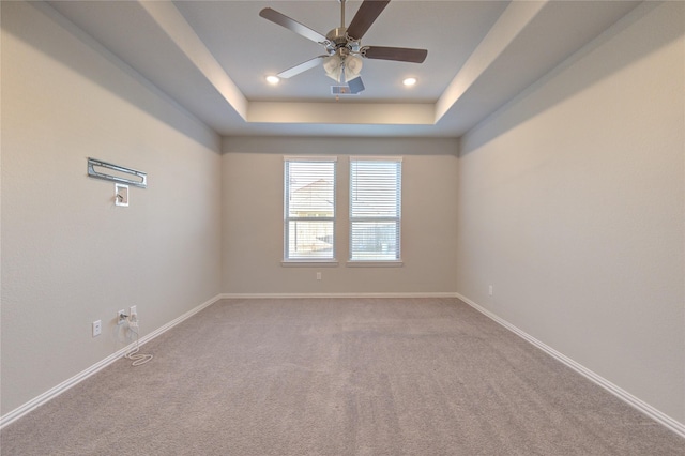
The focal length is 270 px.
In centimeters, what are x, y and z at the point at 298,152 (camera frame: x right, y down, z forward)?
(-70, -119, 427)

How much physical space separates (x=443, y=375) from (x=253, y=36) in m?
3.25

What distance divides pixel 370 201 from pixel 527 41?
2.70 metres

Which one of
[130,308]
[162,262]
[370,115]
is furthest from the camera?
[370,115]

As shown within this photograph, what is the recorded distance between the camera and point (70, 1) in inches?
66.4

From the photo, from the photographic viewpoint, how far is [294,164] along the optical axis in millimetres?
4309

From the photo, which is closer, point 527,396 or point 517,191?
point 527,396

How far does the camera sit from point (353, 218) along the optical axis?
4336mm

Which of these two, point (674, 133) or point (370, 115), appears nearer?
point (674, 133)

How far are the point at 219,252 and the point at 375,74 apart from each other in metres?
3.32

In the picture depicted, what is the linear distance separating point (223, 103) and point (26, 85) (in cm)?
169

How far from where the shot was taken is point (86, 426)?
152cm

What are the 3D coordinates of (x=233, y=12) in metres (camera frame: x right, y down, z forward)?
(-0.86, -1.70, 2.13)

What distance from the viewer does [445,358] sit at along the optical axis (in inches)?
91.4

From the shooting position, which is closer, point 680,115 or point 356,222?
point 680,115

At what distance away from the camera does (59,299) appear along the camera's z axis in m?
1.82

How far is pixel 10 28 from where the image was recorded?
5.01 ft

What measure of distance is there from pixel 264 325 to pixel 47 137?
7.82 ft

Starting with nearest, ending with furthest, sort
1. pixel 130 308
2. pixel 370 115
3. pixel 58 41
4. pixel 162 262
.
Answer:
1. pixel 58 41
2. pixel 130 308
3. pixel 162 262
4. pixel 370 115

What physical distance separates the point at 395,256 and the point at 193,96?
343cm

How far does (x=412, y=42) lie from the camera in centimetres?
249

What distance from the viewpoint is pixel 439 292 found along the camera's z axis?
4320mm

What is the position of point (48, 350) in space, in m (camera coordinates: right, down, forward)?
(-1.90, 0.79, 1.75)
